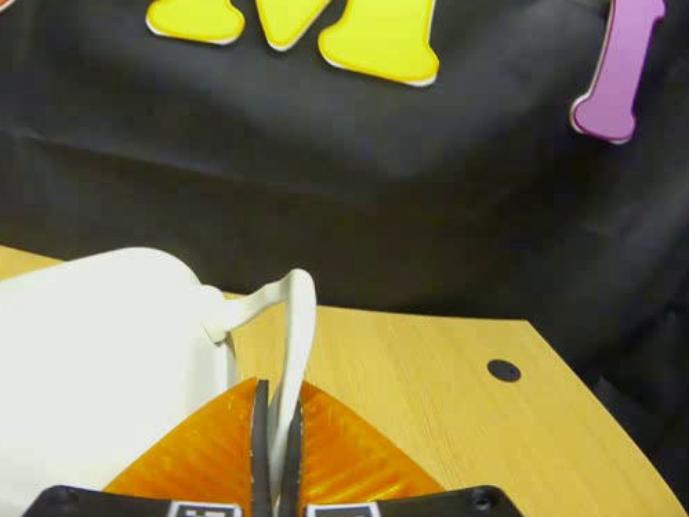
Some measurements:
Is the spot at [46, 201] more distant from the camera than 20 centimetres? yes
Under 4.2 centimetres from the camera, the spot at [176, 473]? no
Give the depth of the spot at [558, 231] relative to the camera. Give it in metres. It's 0.656 metres away.
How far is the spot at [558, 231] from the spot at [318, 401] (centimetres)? Roughly 63.5 centimetres in a straight line.
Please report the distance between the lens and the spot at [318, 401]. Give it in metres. The depth is 0.134 metres.
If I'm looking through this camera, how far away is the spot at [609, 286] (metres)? It's 0.750 metres away.
